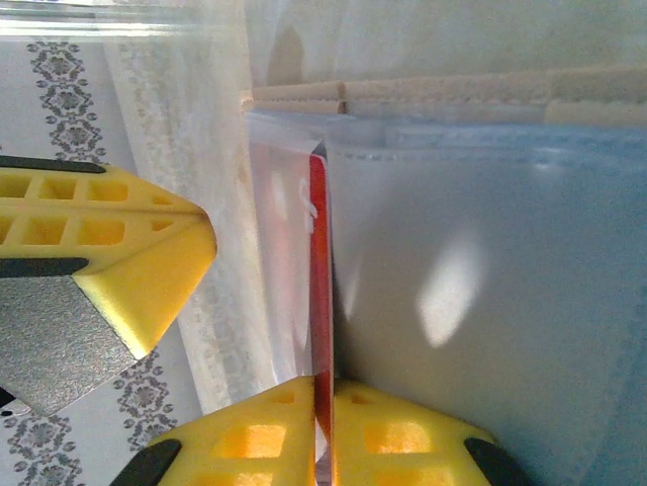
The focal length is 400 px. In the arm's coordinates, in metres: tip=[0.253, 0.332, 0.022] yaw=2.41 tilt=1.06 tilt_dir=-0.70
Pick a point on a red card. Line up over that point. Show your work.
Red card: pixel (320, 285)
Going straight down, the gripper lands at: (377, 374)
Error right in the picture ≈ -0.011 m
Error up in the picture ≈ 0.023 m
Picture right, in the arm's axes = (cos(yaw), sin(yaw)) = (cos(2.41), sin(2.41)) = (-0.744, 0.668)
Picture up, in the arm's axes = (-sin(yaw), cos(yaw)) = (-0.668, -0.744)
Move = error right × picture right + error up × picture up = -0.011 × (-0.744, 0.668) + 0.023 × (-0.668, -0.744) = (-0.007, -0.024) m
Goal = tip + move = (0.253, 0.332) + (-0.007, -0.024) = (0.246, 0.308) m
Length of the move = √((-0.007)² + (-0.024)²) = 0.025 m
Lined up already (within 0.02 m)? 0.025 ≥ 0.02, so no
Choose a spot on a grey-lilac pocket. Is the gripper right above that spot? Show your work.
Grey-lilac pocket: pixel (475, 305)
Going straight down, the gripper lands at: (377, 374)
Error right in the picture ≈ 0.025 m
Error up in the picture ≈ 0.037 m
Picture right, in the arm's axes = (cos(yaw), sin(yaw)) = (cos(2.41), sin(2.41)) = (-0.744, 0.668)
Picture up, in the arm's axes = (-sin(yaw), cos(yaw)) = (-0.668, -0.744)
Move = error right × picture right + error up × picture up = 0.025 × (-0.744, 0.668) + 0.037 × (-0.668, -0.744) = (-0.043, -0.011) m
Goal = tip + move = (0.253, 0.332) + (-0.043, -0.011) = (0.210, 0.321) m
Length of the move = √((-0.043)² + (-0.011)²) = 0.044 m
Lined up (within 0.02 m)? 0.044 ≥ 0.02, so no
